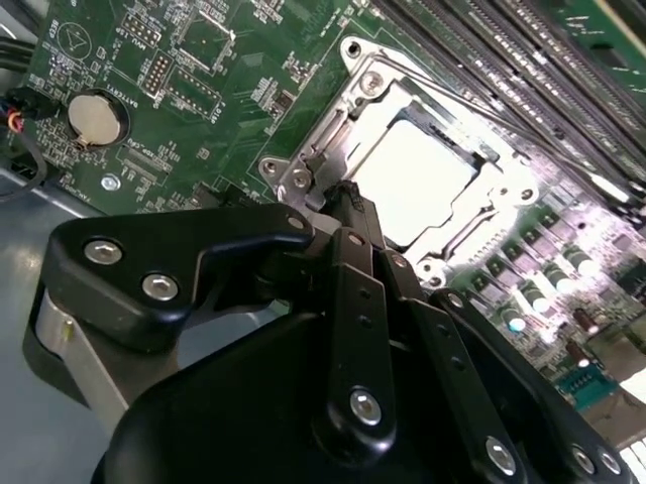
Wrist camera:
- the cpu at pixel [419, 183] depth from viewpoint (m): 0.162
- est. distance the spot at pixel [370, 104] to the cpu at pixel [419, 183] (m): 0.037
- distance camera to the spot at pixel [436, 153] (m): 0.156
